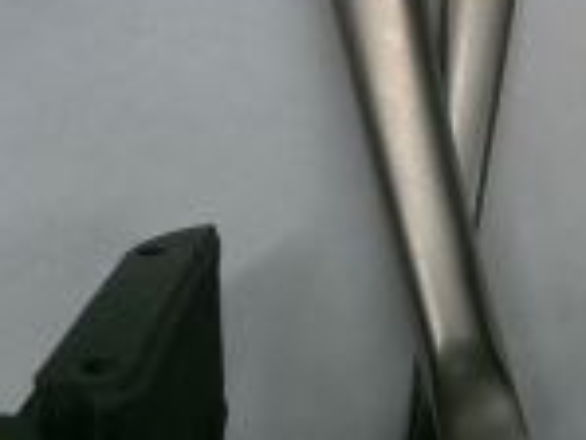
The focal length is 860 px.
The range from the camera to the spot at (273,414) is 12 centimeters.
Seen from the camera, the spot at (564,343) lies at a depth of 12 centimeters.
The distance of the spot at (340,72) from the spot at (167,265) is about 5 centimeters.
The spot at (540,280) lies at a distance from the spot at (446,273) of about 2 centimeters.
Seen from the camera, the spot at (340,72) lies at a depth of 12 centimeters.
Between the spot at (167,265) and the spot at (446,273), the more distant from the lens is the spot at (446,273).
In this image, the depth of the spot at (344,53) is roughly 12 centimeters.
